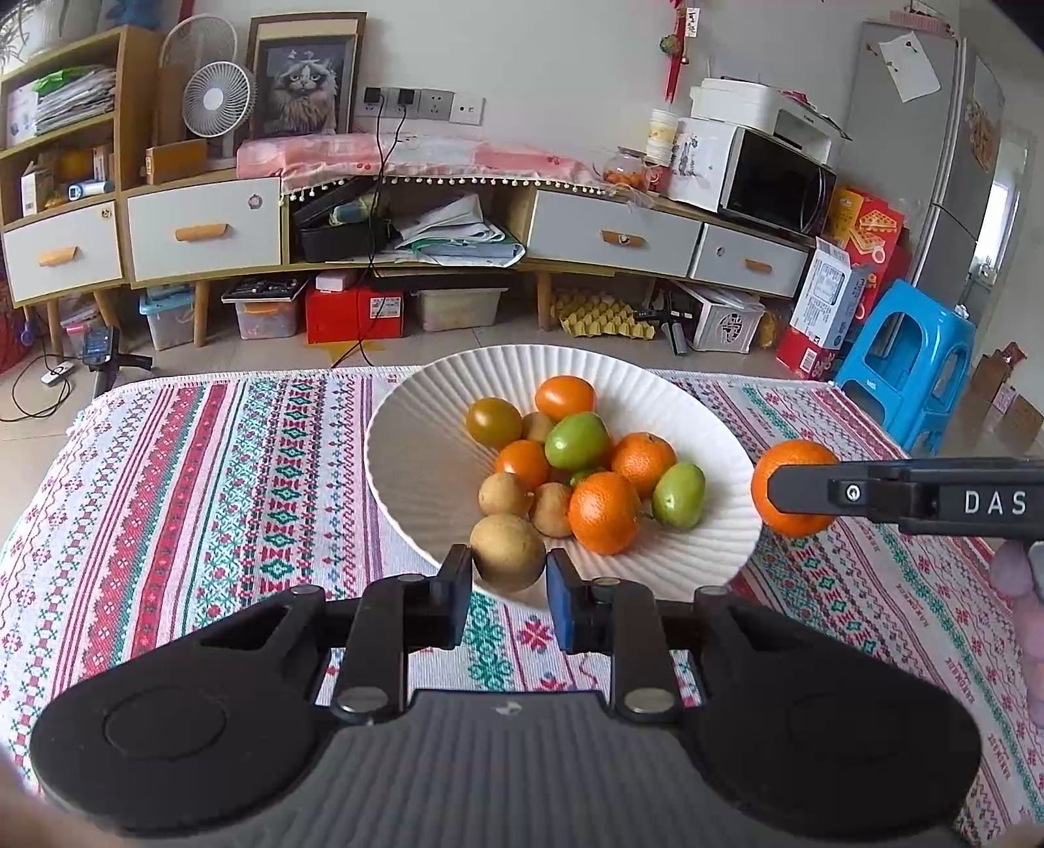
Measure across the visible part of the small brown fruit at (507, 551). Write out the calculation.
Actual span ≈ 2.3 cm
Edges: (507, 515), (507, 588)
Span in pixels = 588 - 515 = 73 px
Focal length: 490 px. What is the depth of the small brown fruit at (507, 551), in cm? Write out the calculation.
Distance = focal length · actual span / span in pixels = 490 · 2.3 / 73 = 15.4 cm
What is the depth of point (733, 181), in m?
1.017
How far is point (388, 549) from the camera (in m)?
0.232
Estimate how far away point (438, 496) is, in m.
0.230
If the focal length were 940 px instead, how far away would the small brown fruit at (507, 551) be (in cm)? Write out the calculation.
Distance = focal length · actual span / span in pixels = 940 · 2.3 / 73 = 29.6 cm
